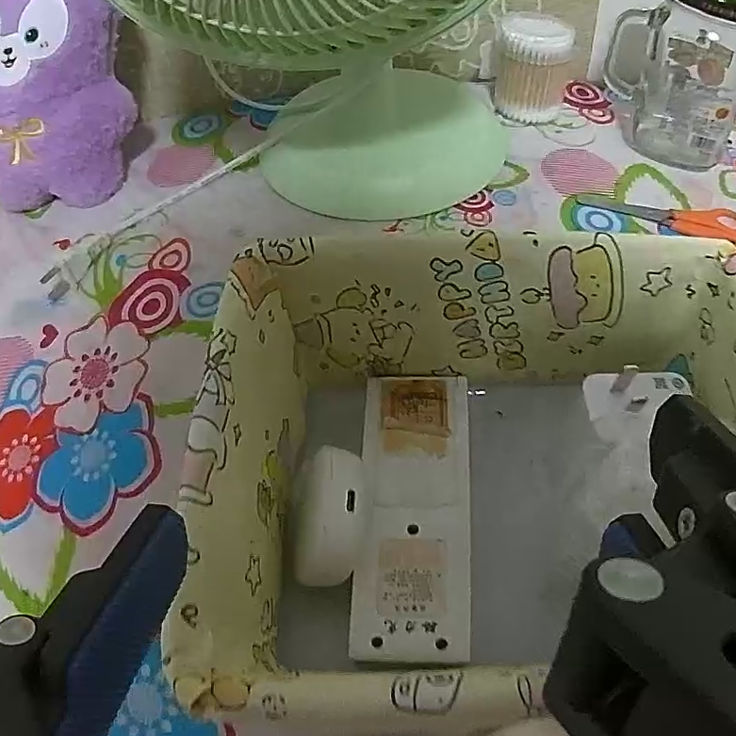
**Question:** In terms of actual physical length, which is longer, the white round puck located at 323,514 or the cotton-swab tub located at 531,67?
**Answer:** The cotton-swab tub

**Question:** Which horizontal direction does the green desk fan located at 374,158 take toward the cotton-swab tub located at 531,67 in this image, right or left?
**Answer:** Right

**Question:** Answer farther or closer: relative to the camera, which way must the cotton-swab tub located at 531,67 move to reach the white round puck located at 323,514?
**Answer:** Closer

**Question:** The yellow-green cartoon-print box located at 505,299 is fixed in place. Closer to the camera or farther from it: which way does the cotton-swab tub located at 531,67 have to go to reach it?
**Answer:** Closer

